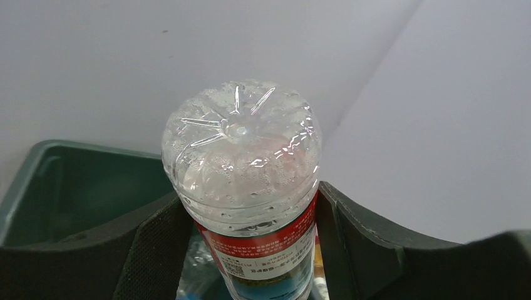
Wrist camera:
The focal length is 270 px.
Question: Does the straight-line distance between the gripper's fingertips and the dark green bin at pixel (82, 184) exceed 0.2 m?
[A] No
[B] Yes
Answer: [B]

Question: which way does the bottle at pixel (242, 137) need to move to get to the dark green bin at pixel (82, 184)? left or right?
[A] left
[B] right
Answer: [A]

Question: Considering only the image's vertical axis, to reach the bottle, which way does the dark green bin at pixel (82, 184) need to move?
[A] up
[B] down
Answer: [A]

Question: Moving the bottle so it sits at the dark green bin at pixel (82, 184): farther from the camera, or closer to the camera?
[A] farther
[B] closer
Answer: [A]

